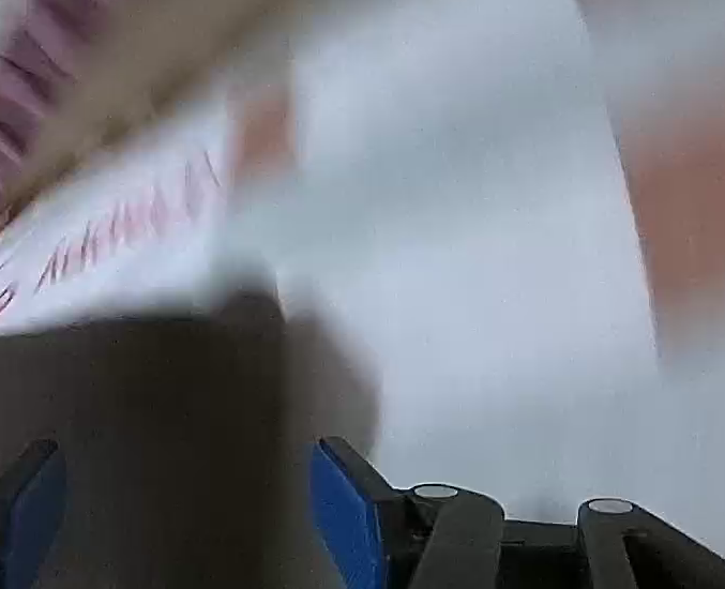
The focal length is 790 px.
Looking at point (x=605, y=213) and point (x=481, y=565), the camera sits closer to point (x=481, y=565).
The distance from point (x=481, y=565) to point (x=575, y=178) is 17 cm.
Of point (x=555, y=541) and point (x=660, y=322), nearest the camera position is point (x=555, y=541).
